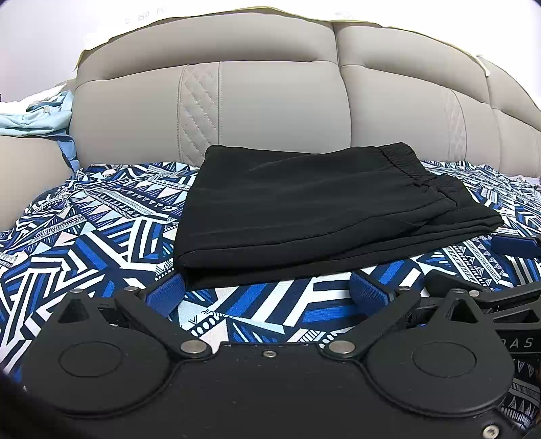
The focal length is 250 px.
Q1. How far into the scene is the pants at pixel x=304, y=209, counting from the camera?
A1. approx. 18.0 centimetres

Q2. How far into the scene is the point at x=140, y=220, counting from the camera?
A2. approx. 21.1 centimetres

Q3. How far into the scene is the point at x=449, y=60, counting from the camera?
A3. approx. 47.6 centimetres

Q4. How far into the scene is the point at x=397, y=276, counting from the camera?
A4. approx. 14.5 centimetres

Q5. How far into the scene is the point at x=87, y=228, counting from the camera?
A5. approx. 19.2 centimetres

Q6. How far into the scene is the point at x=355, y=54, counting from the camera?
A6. approx. 48.1 centimetres

